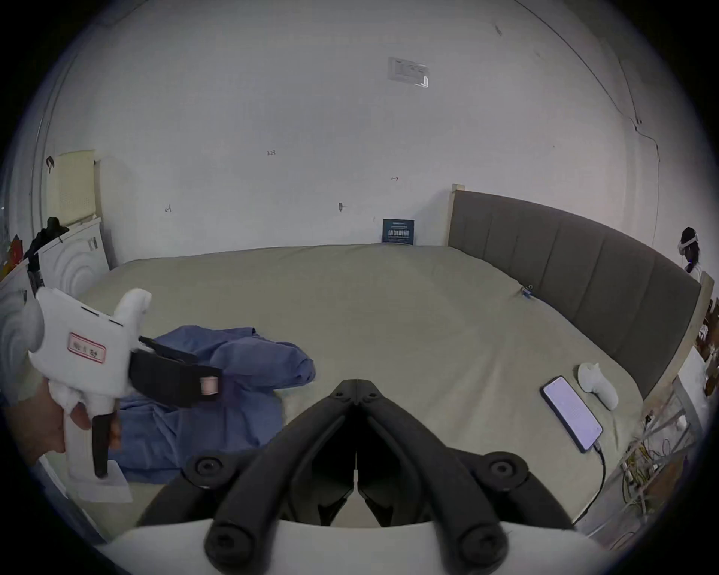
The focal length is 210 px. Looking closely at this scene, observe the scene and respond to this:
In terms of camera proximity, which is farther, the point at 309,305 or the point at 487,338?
the point at 309,305

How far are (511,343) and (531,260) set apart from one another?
0.35 m

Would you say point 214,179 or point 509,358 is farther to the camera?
point 214,179

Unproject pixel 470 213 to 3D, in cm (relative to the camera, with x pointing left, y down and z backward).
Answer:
(-50.9, -33.9, -85.2)

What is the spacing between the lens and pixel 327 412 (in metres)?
0.08

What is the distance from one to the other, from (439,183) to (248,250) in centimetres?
104.7

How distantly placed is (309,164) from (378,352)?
35.61 inches

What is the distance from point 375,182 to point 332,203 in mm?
236

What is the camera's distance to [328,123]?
800 millimetres

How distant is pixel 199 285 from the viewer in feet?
1.88

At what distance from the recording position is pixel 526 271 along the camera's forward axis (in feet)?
1.82

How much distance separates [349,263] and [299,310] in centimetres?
33.4

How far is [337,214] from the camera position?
39.78 inches

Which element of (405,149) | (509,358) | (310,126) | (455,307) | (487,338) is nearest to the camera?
(509,358)

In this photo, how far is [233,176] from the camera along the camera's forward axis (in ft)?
2.71

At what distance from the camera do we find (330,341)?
389mm

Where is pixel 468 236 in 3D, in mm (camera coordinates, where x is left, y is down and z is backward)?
(-500, -238, -878)

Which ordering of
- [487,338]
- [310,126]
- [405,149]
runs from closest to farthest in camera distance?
[487,338] → [310,126] → [405,149]

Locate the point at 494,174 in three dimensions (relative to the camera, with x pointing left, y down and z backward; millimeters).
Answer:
(-831, -700, -1024)

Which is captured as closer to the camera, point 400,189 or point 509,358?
point 509,358

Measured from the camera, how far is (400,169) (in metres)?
0.95

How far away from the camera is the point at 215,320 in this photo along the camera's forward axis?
41.7 cm

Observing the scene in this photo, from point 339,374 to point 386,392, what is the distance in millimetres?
79
